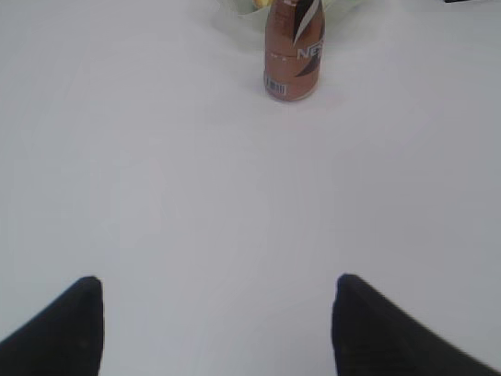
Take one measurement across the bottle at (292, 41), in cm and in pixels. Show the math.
Actual size ≈ 5.3 cm
Edges: (265, 41), (322, 42)
Size in the image = √((322 - 265)² + (42 - 41)²) = 57 px
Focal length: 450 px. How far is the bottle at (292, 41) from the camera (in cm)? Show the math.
Depth = focal length × actual size / size in the image = 450 × 5.3 / 57 = 41.8 cm
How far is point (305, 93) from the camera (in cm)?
47.2
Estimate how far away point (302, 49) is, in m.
0.425
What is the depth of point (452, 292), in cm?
34.3
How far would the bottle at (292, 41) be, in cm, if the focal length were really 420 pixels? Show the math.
Depth = focal length × actual size / size in the image = 420 × 5.3 / 57 = 39.1 cm
